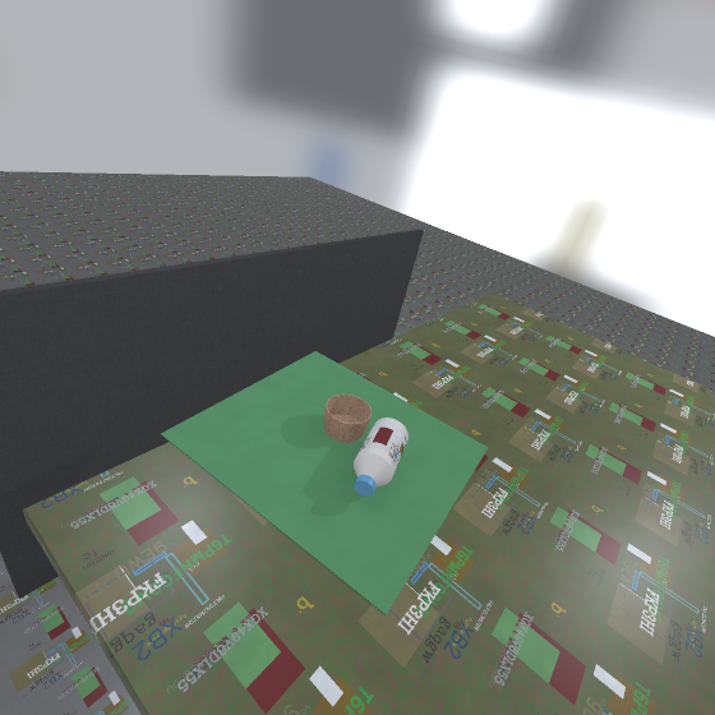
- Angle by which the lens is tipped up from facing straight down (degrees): 59°
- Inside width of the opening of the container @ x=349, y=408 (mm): 78 mm
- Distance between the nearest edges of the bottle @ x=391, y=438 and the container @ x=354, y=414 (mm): 10 mm
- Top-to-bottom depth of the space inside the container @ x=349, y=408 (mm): 44 mm
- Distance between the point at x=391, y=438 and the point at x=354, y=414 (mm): 133 mm
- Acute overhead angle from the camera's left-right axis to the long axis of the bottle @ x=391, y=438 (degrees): 69°
